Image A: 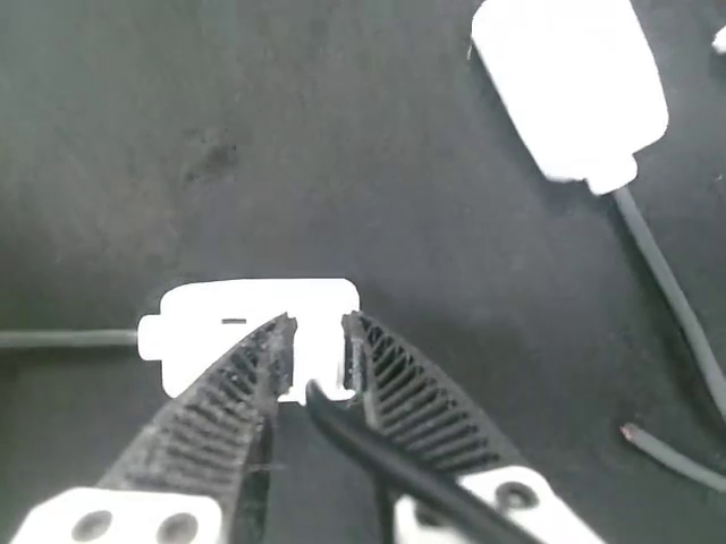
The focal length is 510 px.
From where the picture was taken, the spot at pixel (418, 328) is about 142 millimetres away.
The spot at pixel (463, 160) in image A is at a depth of 137 millimetres.
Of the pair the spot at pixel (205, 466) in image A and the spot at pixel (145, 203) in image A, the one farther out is the spot at pixel (145, 203) in image A.
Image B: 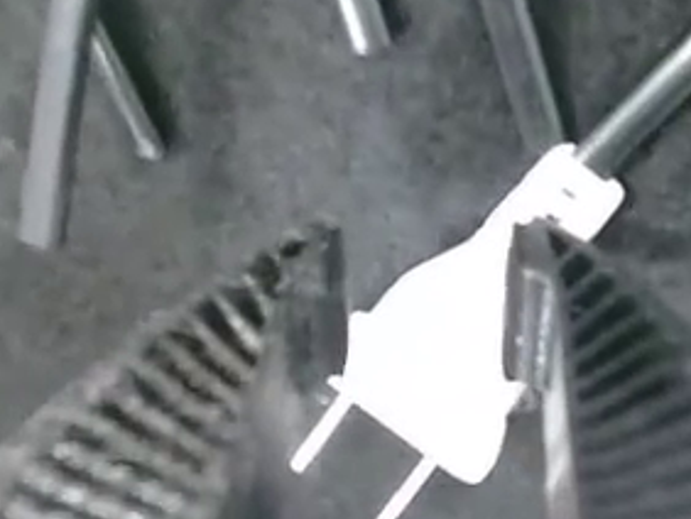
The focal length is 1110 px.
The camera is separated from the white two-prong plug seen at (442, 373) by 133 millimetres.
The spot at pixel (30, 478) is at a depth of 94 millimetres.
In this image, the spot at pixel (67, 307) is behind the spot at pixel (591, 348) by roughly 50 millimetres.
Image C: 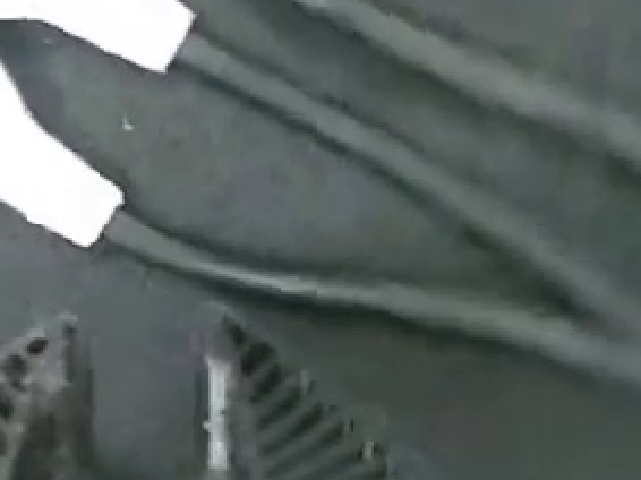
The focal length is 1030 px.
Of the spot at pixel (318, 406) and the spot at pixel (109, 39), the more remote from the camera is the spot at pixel (109, 39).
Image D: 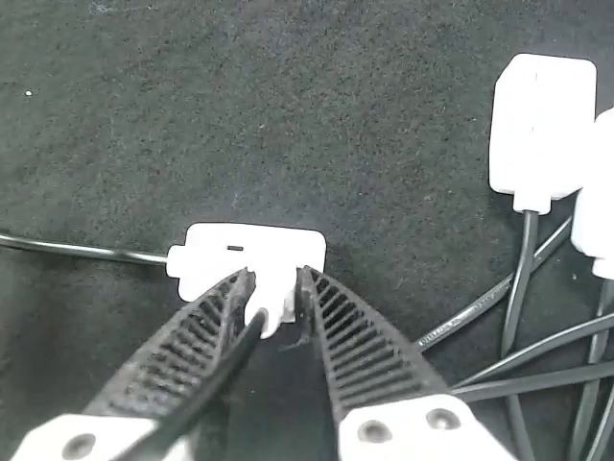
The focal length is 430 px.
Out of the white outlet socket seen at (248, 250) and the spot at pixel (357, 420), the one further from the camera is the white outlet socket seen at (248, 250).
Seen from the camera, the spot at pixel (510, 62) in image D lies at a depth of 163 millimetres.
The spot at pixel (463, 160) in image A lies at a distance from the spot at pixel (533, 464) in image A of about 87 millimetres.
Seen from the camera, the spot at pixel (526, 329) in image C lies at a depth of 155 millimetres.
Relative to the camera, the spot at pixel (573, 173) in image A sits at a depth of 133 millimetres.
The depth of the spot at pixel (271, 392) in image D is 156 millimetres.
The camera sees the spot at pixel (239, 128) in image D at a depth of 179 millimetres.
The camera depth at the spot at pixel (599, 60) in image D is 171 millimetres.
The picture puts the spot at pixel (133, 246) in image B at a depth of 144 millimetres.
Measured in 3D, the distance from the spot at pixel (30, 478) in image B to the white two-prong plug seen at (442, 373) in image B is 53 millimetres.
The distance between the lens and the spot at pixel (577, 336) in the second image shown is 105 millimetres.
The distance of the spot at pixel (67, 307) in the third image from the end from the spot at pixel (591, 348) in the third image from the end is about 78 millimetres.
